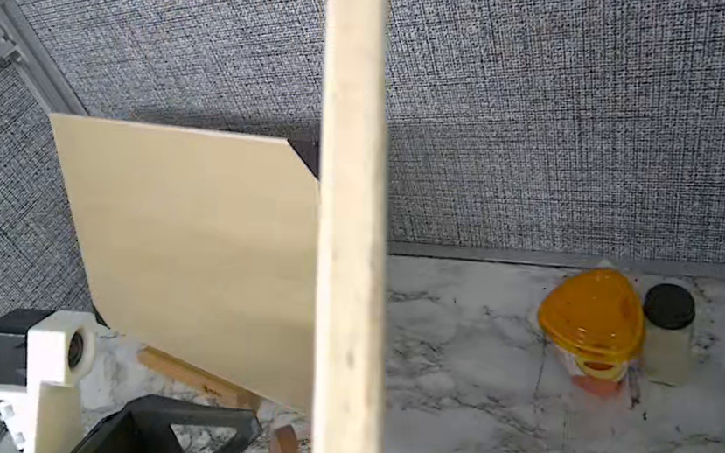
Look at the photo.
- Where along the depth axis is the dark-capped jar seen at (x=669, y=334), counting from the camera, in centimeters? Leave out the unit.
= 57.6
- Is the cup seen at (x=590, y=323) less than 30 cm away from where the picture was taken? Reply YES or NO.
= NO
- Is the point at (x=593, y=96) at a shallower depth than the point at (x=18, y=123)? Reply YES or NO.
= YES
- Which is closest to the camera between the point at (x=218, y=316) and the point at (x=282, y=187)?
= point at (x=282, y=187)
- I'd like the distance from the camera to the point at (x=282, y=184). Measure in centimeters. Leave out the unit.
= 57.1
- Depth check: which is nearer the camera, the point at (x=592, y=34) or the point at (x=617, y=252)?
= point at (x=592, y=34)
